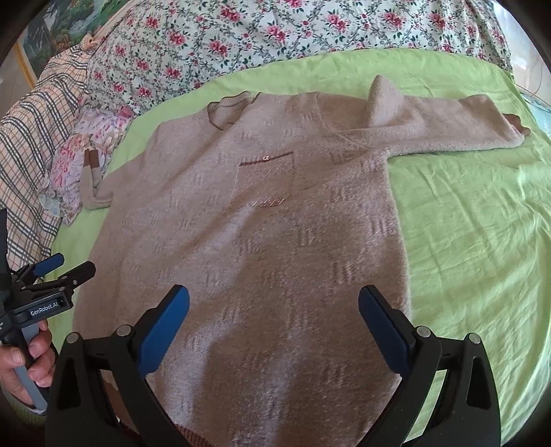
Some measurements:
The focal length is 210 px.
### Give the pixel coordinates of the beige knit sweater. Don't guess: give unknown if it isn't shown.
(x=261, y=240)

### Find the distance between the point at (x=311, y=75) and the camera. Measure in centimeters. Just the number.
36.5

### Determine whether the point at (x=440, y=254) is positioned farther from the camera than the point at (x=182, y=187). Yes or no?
No

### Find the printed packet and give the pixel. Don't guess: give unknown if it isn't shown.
unknown

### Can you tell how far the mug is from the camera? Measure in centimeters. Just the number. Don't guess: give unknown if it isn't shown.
unknown

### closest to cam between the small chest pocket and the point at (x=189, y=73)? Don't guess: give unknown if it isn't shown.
small chest pocket

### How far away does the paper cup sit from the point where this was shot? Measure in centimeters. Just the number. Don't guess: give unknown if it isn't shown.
unknown

